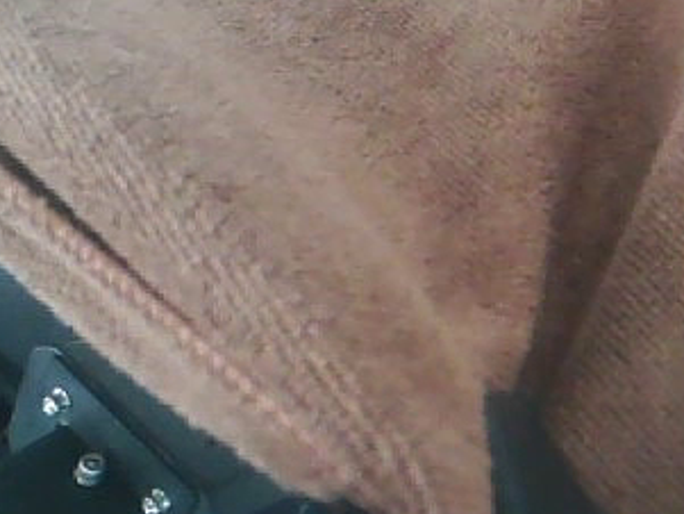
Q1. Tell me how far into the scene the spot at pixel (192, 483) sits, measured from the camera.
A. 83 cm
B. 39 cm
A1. B. 39 cm

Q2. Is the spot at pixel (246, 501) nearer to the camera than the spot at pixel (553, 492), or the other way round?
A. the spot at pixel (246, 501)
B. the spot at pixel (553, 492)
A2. B. the spot at pixel (553, 492)

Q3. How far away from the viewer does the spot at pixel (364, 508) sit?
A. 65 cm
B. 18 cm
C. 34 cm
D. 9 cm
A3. D. 9 cm

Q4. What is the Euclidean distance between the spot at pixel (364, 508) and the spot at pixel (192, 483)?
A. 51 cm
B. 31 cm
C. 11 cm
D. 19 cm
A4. B. 31 cm

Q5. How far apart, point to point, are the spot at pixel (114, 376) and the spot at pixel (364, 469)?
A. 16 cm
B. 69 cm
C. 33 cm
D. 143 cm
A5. C. 33 cm

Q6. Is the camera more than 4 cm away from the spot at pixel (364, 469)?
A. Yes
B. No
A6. A. Yes

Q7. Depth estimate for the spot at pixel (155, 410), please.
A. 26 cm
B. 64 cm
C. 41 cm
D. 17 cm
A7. C. 41 cm

